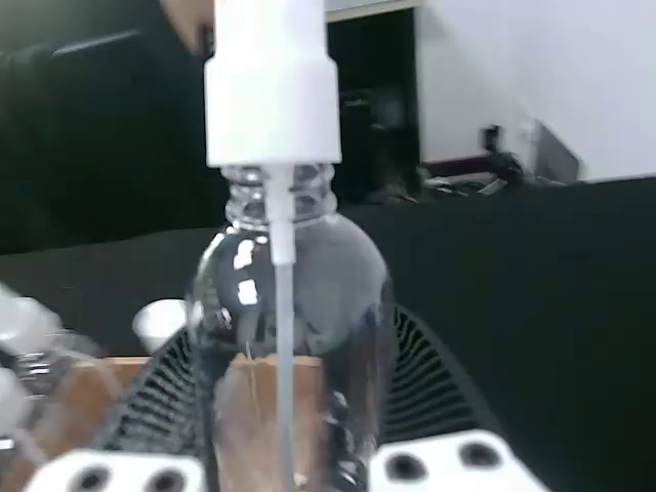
* **camera range to the dip tube at x=282, y=339:** 4 inches.
* **farther target (the spot at pixel x=589, y=141, the spot at pixel x=77, y=321):** The spot at pixel x=589, y=141.
* **camera depth of the spot at pixel x=414, y=21:** 60 inches.
